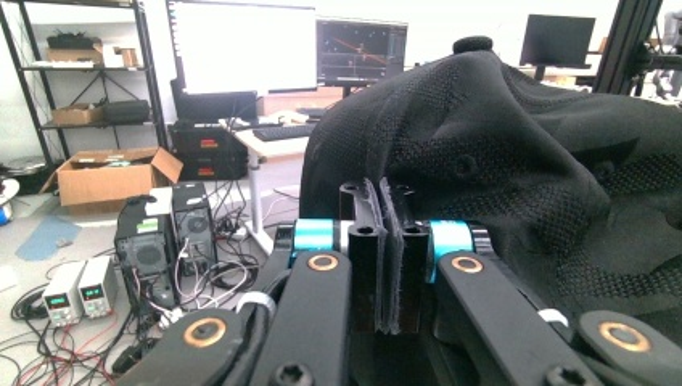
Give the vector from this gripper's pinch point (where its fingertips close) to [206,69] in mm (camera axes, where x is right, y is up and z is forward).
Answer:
(-557, 509, 1303)

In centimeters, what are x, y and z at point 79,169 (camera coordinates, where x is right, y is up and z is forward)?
(-155.1, 13.9, 205.4)

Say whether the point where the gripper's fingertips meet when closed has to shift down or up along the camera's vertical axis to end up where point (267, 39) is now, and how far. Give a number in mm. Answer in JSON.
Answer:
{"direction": "up", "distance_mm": 663}

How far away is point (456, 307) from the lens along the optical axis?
65 mm

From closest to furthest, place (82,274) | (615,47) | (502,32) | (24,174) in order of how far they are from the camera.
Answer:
(615,47) < (82,274) < (24,174) < (502,32)

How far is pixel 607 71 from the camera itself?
3.910ft

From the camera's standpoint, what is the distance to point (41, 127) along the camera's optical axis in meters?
2.282

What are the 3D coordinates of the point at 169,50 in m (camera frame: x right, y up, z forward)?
(-1.218, 1.012, 2.464)

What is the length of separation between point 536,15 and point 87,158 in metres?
3.288

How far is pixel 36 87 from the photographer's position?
7.627 feet

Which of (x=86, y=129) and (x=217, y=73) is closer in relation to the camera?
(x=217, y=73)

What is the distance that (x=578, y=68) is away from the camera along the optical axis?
2.744 metres

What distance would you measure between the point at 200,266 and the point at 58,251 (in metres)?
0.825

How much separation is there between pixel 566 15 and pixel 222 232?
2921 mm

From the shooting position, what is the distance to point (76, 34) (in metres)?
2.262

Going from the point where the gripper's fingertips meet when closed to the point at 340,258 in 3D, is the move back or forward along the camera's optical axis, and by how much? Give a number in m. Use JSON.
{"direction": "back", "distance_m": 0.039}

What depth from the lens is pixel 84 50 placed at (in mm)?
2268

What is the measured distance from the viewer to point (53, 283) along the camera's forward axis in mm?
1296

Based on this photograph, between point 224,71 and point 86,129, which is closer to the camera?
point 224,71

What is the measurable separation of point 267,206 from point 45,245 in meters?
1.187

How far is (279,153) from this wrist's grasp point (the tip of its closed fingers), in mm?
1225

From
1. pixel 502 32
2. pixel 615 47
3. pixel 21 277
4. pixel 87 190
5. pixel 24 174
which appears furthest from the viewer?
pixel 502 32

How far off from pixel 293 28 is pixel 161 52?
4.721 feet

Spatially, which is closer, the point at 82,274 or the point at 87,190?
the point at 82,274

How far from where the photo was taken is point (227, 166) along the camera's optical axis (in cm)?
266.8

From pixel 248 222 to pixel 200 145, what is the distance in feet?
3.187

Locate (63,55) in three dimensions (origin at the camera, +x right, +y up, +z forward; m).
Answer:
(-1.814, 0.899, 2.262)
